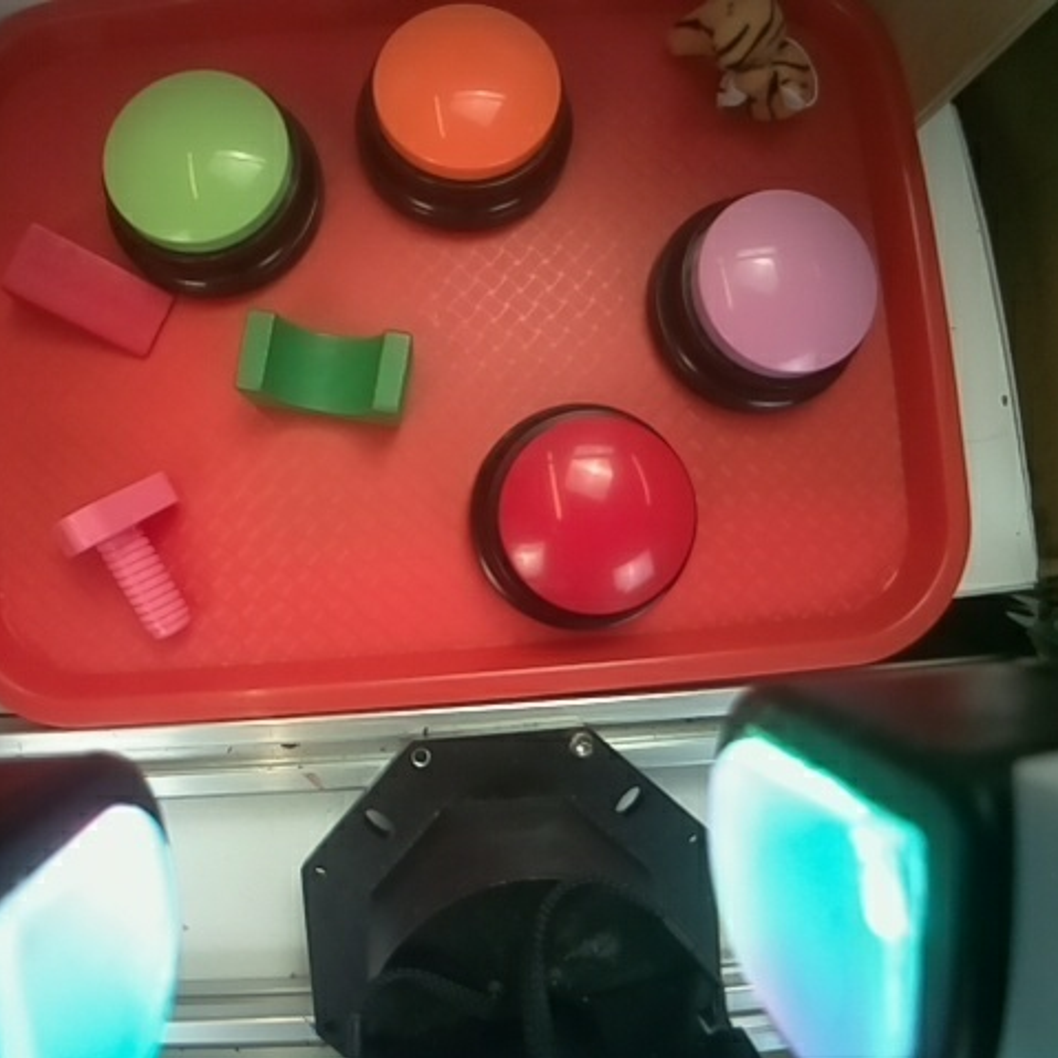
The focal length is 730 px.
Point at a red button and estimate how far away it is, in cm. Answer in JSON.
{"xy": [590, 509], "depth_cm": 25.8}
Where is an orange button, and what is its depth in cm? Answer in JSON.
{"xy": [467, 104], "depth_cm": 25.0}
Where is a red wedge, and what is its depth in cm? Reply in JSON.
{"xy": [85, 290], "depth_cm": 27.2}
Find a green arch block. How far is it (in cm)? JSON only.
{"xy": [325, 365], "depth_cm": 26.4}
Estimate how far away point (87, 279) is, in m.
0.272
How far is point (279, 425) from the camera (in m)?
0.286
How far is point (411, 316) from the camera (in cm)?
28.6
